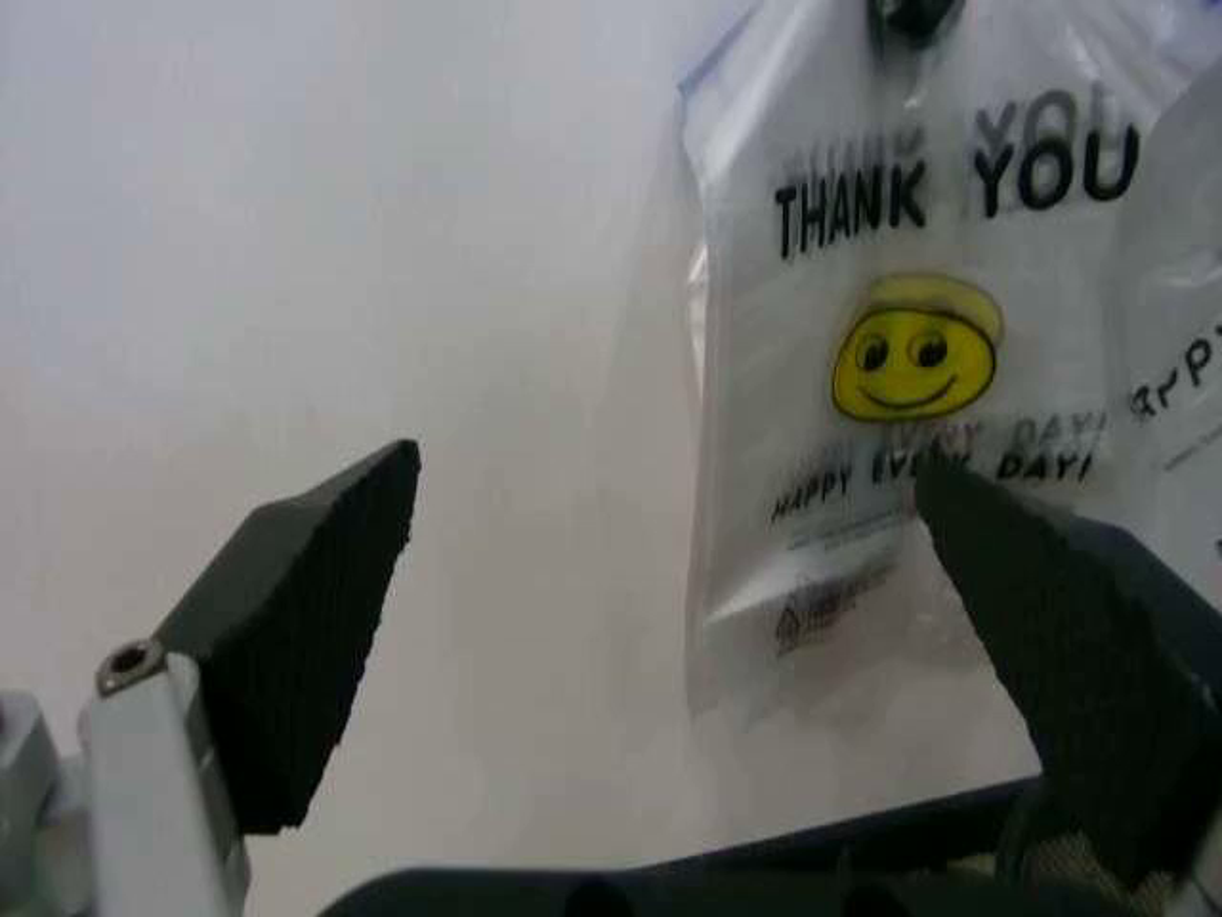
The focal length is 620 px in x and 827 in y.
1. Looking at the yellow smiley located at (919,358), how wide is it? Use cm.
9.8 centimetres
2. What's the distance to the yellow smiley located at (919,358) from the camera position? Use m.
0.416 metres
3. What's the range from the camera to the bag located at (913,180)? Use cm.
39.2 centimetres
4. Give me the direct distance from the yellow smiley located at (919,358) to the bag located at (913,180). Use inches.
3.4 inches
